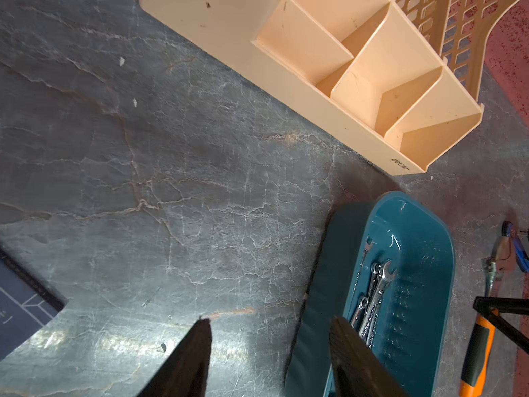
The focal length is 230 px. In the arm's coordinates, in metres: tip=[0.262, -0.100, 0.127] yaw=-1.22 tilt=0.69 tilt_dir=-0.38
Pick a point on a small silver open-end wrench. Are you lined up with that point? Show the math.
Small silver open-end wrench: at (386, 277)
Where the gripper would land, going straight down: (206, 266)
Offset right in the picture ≈ 0.230 m
Offset up in the picture ≈ -0.038 m
Picture right, in the arm's axes = (cos(yaw), sin(yaw)) = (cos(-1.22), sin(-1.22)) = (0.344, -0.939)
Picture up, in the arm's axes = (-sin(yaw), cos(yaw)) = (0.939, 0.344)
Move = offset right × picture right + offset up × picture up = 0.230 × (0.344, -0.939) + (-0.038) × (0.939, 0.344) = (0.043, -0.229) m
Goal = tip + move = (0.262, -0.100) + (0.043, -0.229) = (0.305, -0.329) m
Distance to move = √(0.043² + (-0.229)²) = 0.233 m
Lined up (within 0.02 m)? 0.233 ≥ 0.02, so no
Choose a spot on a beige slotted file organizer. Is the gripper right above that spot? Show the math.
Beige slotted file organizer: at (341, 58)
Where the gripper would land, going straight down: (206, 266)
Offset right in the picture ≈ 0.099 m
Offset up in the picture ≈ 0.167 m
Picture right, in the arm's axes = (cos(yaw), sin(yaw)) = (cos(-1.22), sin(-1.22)) = (0.344, -0.939)
Picture up, in the arm's axes = (-sin(yaw), cos(yaw)) = (0.939, 0.344)
Move = offset right × picture right + offset up × picture up = 0.099 × (0.344, -0.939) + 0.167 × (0.939, 0.344) = (0.191, -0.036) m
Goal = tip + move = (0.262, -0.100) + (0.191, -0.036) = (0.453, -0.136) m
Distance to move = √(0.191² + (-0.036)²) = 0.194 m
Lined up (within 0.02 m)? 0.194 ≥ 0.02, so no
